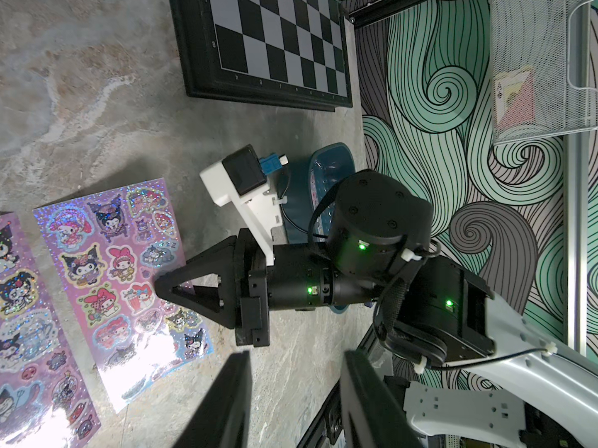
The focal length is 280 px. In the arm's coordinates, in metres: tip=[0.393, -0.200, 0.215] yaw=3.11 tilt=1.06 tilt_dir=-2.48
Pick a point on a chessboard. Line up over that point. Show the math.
Chessboard: pixel (259, 22)
Where the gripper would land: (80, 294)
Error right in the picture ≈ 0.143 m
Error up in the picture ≈ 0.286 m
Picture right, in the arm's axes = (cos(yaw), sin(yaw)) = (cos(3.11), sin(3.11)) = (-1.000, 0.032)
Picture up, in the arm's axes = (-sin(yaw), cos(yaw)) = (-0.032, -1.000)
Move = error right × picture right + error up × picture up = 0.143 × (-1.000, 0.032) + 0.286 × (-0.032, -1.000) = (-0.152, -0.281) m
Goal = tip + move = (0.393, -0.200) + (-0.152, -0.281) = (0.241, -0.481) m
Length of the move = √((-0.152)² + (-0.281)²) = 0.319 m
Already lined up (within 0.02 m)? 0.319 ≥ 0.02, so no
